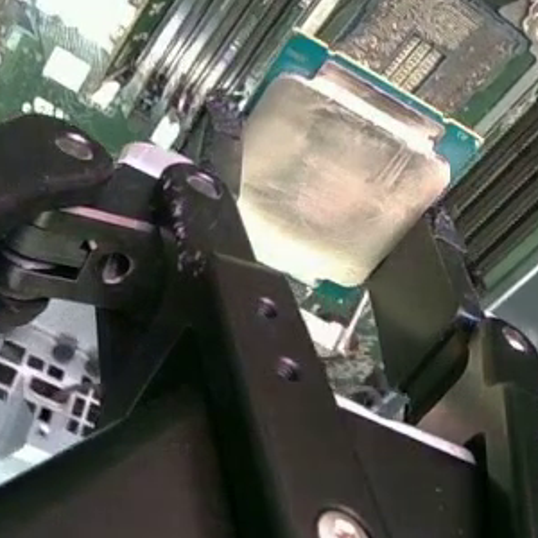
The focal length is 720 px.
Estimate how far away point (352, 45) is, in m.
0.232
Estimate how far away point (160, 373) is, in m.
0.094
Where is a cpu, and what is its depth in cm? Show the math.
Position in the image: (339, 176)
Edge pixels: (245, 122), (413, 223)
Apparent size = sqrt((413 - 245)^2 + (223 - 122)^2) = 196 px
True size ≈ 4.1 cm
Distance = focal length * true size / apparent size = 720 * 4.1 / 196 = 15.1 cm
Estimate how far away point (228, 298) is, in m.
0.085
